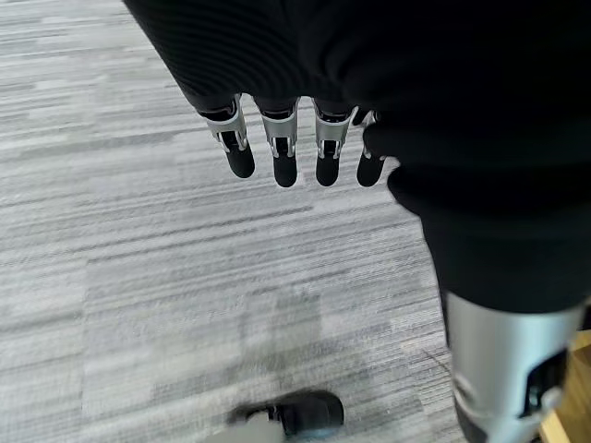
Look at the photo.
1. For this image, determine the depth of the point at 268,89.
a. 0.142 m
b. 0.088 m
b.
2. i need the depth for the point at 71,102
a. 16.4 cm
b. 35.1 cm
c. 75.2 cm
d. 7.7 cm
c.
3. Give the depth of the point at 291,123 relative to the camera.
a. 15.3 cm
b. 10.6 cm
a.
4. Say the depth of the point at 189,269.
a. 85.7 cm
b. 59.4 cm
b.
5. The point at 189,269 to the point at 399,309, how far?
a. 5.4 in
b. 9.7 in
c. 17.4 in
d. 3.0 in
c.
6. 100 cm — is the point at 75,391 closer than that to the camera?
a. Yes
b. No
a.
